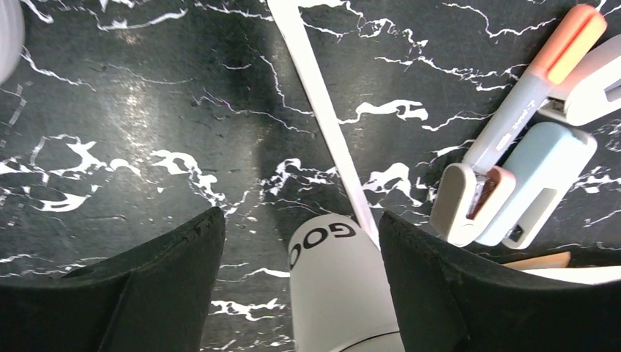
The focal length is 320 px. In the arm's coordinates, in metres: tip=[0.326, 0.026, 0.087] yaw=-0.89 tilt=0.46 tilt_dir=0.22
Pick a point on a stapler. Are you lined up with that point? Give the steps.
Stapler: at (548, 159)
Spot straight below the gripper: (278, 158)
Error right in the image ≈ 0.187 m
Error up in the image ≈ -0.003 m
Image right, in the arm's axes = (cos(yaw), sin(yaw)) = (cos(-0.89), sin(-0.89)) = (0.629, -0.777)
Image up, in the arm's axes = (-sin(yaw), cos(yaw)) = (0.777, 0.629)
Move = error right × image right + error up × image up = 0.187 × (0.629, -0.777) + (-0.003) × (0.777, 0.629) = (0.115, -0.147) m
Goal = tip + move = (0.326, 0.026) + (0.115, -0.147) = (0.441, -0.121) m
Length of the move = √(0.115² + (-0.147)²) = 0.187 m
Lined up (within 0.02 m)? 0.187 ≥ 0.02, so no
